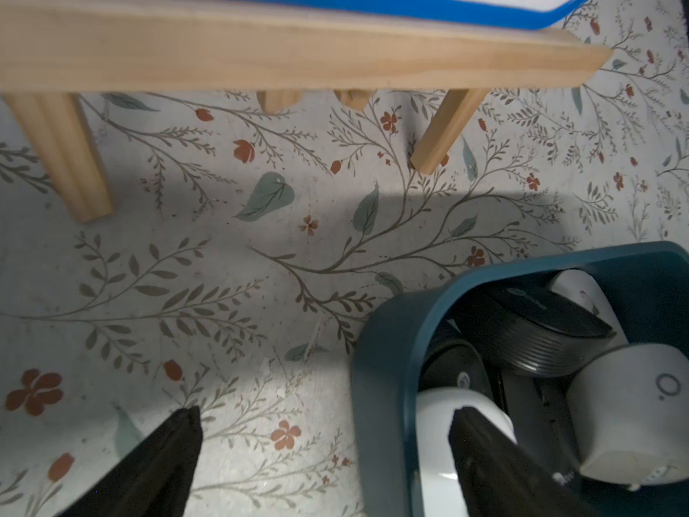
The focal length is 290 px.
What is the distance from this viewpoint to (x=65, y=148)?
84 millimetres

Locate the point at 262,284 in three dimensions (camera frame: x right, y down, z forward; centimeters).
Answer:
(-4.3, 1.3, 14.5)

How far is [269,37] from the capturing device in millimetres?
67

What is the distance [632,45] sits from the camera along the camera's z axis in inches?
13.62

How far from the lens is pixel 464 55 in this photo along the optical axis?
9.6cm

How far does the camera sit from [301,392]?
0.488 ft

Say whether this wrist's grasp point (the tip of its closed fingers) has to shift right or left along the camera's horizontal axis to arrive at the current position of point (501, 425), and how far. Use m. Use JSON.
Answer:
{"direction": "right", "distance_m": 0.074}

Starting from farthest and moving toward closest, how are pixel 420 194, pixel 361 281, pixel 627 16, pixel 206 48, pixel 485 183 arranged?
pixel 627 16
pixel 485 183
pixel 420 194
pixel 361 281
pixel 206 48

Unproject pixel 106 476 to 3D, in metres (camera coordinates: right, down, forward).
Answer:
(-0.055, 0.047, 0.062)

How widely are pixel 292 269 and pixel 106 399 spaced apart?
9.6 centimetres

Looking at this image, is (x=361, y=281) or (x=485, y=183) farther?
(x=485, y=183)

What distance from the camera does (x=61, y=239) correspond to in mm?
111

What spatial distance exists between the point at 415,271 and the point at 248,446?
13.0 cm

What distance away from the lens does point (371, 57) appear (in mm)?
81

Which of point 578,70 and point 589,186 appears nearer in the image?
point 578,70

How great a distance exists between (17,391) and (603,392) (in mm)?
281

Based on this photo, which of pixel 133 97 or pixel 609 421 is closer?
pixel 133 97

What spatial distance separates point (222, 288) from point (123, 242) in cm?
4.6

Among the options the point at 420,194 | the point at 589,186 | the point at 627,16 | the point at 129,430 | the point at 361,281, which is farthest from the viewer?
the point at 627,16

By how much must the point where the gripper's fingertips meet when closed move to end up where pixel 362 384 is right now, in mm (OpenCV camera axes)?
(16, 6, 46)

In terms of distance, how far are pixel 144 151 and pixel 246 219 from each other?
5.4cm

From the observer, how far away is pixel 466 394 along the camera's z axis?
0.434ft

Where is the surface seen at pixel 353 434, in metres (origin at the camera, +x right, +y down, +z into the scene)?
(0.004, 0.090, 0.158)

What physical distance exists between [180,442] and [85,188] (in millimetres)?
90

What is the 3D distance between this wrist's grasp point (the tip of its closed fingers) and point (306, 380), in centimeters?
5.8

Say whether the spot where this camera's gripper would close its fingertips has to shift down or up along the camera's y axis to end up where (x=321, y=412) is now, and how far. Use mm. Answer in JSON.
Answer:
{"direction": "down", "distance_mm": 26}

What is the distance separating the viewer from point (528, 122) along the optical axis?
9.98 inches
